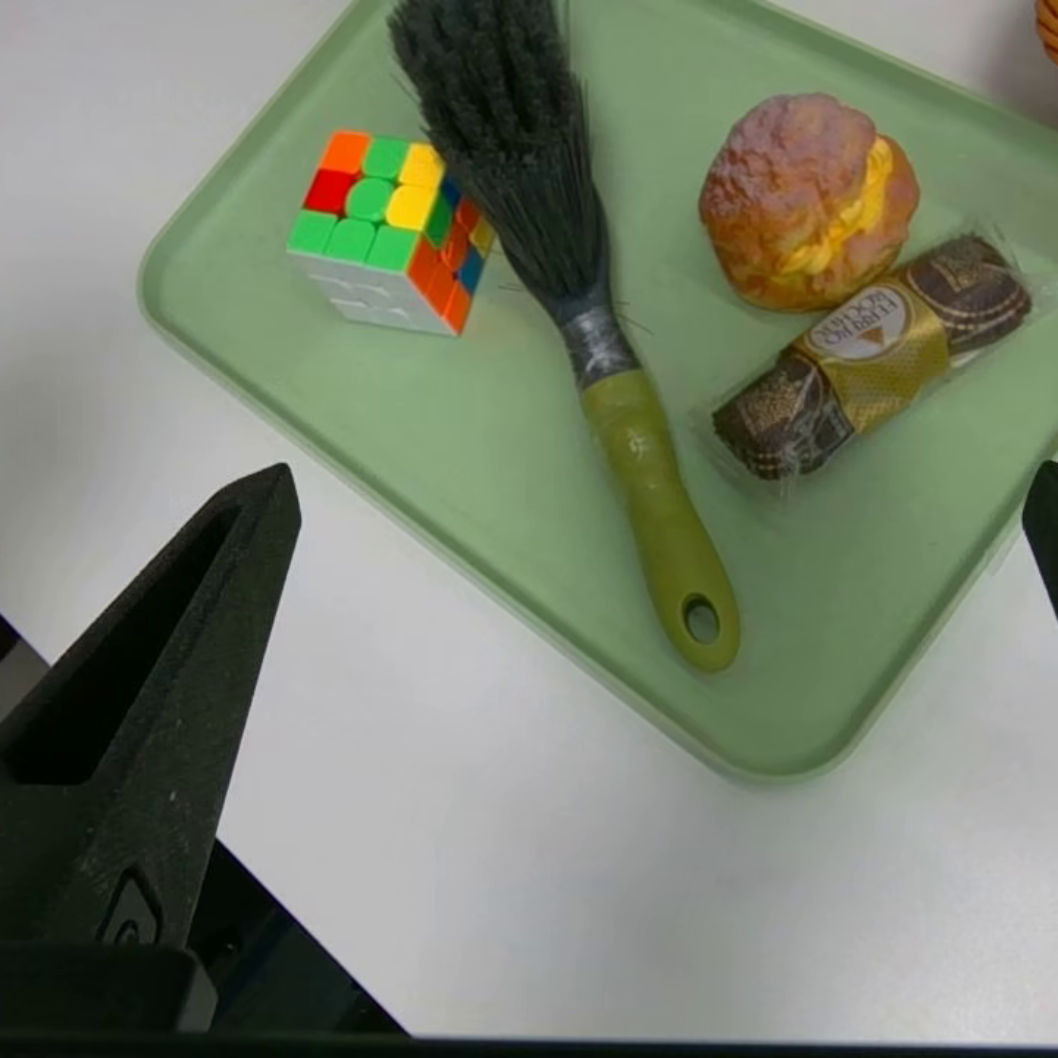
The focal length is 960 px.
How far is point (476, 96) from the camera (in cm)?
34.4
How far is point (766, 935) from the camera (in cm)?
31.7
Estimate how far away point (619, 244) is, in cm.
39.9
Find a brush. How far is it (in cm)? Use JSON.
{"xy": [481, 49], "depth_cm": 35.1}
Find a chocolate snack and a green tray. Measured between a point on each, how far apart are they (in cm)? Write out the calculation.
Chocolate snack: at (944, 306), depth ≈ 32.6 cm
Green tray: at (441, 416), depth ≈ 39.6 cm
Offset across the image ≈ 18.4 cm
Depth offset = 39.6 − 32.6 = 7.0 cm
Straight-line distance = √(offset across the image² + depth offset²) = √(18.4² + 7.0²) = 19.7 cm
